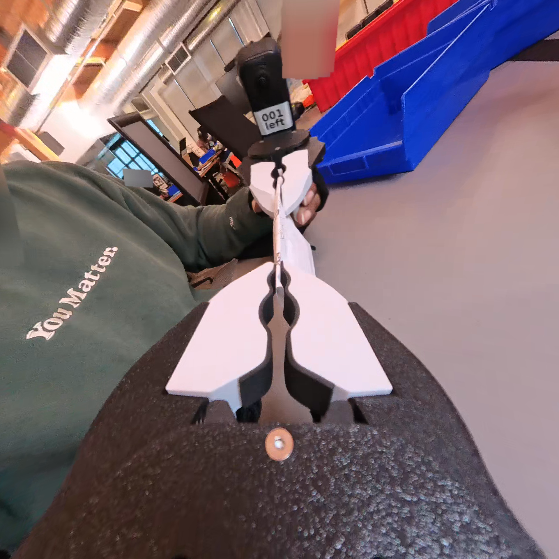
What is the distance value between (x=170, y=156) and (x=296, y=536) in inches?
38.72

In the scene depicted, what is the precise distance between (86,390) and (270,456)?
231 millimetres

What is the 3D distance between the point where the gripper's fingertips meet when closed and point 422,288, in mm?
147

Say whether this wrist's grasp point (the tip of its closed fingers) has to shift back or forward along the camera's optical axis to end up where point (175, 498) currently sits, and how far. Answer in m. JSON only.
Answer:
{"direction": "back", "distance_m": 0.102}

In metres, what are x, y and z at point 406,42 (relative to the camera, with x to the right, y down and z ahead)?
(0.327, -0.608, 0.601)

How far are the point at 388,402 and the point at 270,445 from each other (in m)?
0.03

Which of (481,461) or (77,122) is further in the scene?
(77,122)

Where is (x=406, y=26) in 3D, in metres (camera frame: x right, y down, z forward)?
(0.316, -0.628, 0.582)

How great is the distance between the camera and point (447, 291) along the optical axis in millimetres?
198

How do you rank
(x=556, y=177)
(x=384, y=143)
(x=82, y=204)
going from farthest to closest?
(x=384, y=143) > (x=82, y=204) > (x=556, y=177)

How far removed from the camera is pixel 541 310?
154mm

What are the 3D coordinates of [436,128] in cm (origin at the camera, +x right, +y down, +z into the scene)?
(23.4, -22.5, 34.9)

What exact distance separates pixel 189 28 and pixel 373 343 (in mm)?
6828

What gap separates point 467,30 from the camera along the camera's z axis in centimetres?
32.2

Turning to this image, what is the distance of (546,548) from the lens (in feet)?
0.33

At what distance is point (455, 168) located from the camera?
299mm

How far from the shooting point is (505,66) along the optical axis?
40.7 centimetres

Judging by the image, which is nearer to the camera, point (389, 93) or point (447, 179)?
point (447, 179)

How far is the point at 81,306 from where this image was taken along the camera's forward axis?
0.23 metres

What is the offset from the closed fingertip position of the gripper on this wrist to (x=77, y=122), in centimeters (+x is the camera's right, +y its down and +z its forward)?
(-368.8, -285.8, 412.7)

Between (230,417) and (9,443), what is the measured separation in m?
0.23

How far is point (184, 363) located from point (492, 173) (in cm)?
35.3

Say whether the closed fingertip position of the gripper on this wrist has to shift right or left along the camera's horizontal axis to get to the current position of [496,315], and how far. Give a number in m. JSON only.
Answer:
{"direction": "right", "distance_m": 0.155}

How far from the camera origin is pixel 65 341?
20.7 cm

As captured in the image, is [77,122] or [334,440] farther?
[77,122]

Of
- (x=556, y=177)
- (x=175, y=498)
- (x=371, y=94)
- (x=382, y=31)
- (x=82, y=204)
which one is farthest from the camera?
(x=382, y=31)

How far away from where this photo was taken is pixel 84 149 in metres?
4.43
